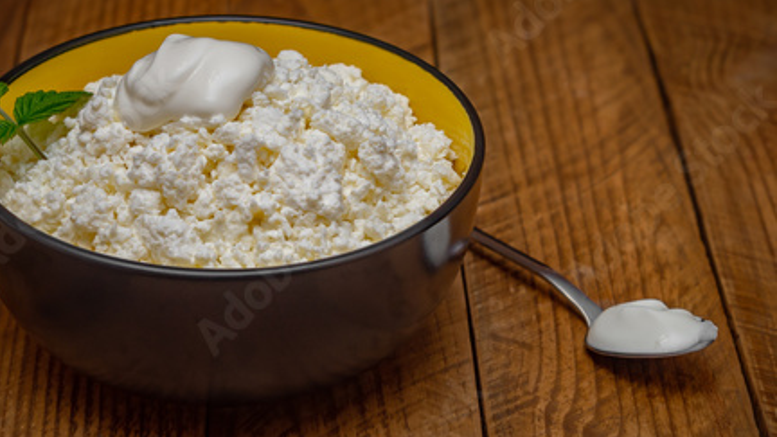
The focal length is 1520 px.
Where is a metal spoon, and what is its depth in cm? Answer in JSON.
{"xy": [567, 294], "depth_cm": 49.6}
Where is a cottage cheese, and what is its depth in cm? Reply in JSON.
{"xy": [234, 173], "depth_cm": 42.6}
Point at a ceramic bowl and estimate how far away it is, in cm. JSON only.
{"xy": [231, 304], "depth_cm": 39.7}
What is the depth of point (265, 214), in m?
0.420
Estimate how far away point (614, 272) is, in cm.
51.6
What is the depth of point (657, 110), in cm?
60.1
